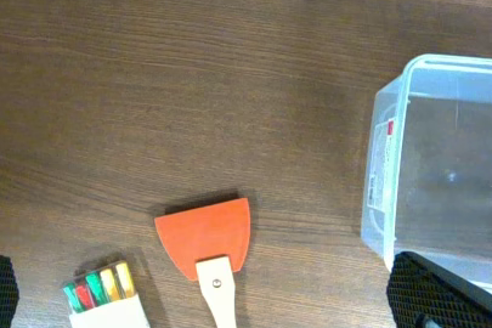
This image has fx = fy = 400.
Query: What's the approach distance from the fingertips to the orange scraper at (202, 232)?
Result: 24.9 cm
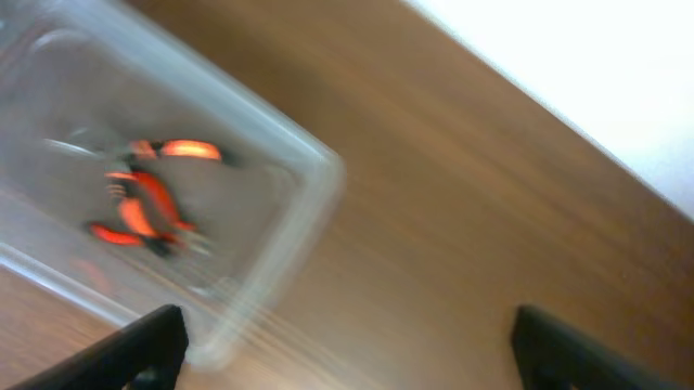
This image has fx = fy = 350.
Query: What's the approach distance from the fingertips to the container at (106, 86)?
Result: 27.3 cm
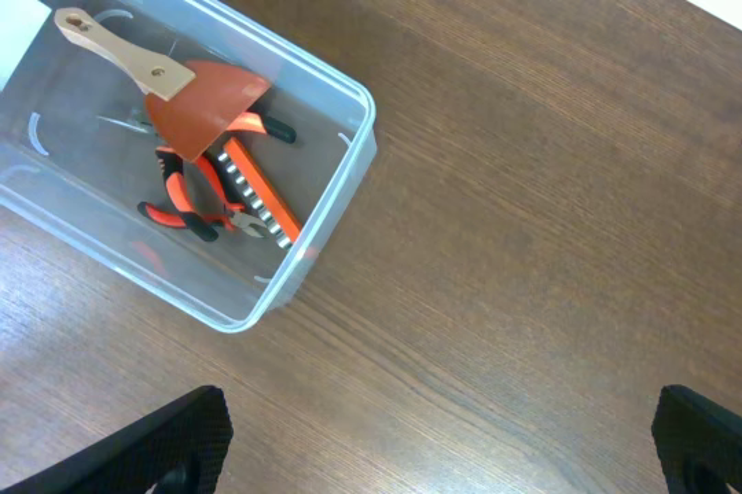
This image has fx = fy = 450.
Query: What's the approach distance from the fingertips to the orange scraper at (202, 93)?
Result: 31.6 cm
